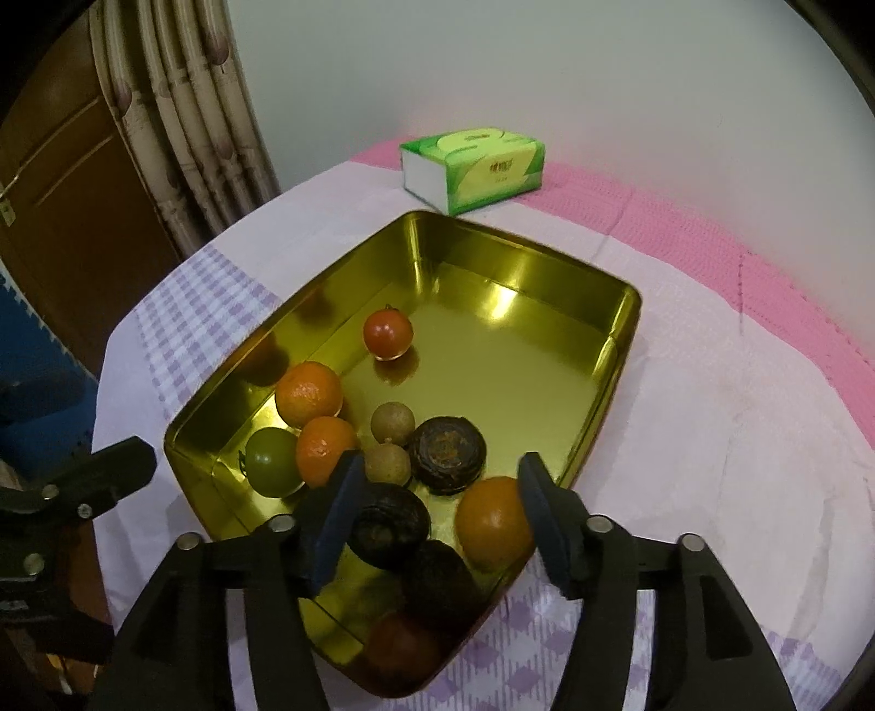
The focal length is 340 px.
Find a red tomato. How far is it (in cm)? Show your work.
Location: (386, 333)
Endpoints: (373, 313), (402, 355)
Apparent size = √((402 - 373)² + (355 - 313)²) = 51 px
True size ≈ 3.0 cm
Depth = focal length × true size / apparent size = 340 × 3.0 / 51 = 20.0 cm
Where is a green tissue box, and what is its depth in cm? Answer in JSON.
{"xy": [472, 167], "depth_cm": 27.4}
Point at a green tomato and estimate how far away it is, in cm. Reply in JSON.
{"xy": [270, 462], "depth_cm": 14.3}
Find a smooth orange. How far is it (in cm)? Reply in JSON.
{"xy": [491, 519], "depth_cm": 11.7}
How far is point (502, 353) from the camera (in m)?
0.206
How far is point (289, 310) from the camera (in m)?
0.183
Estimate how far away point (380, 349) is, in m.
0.195
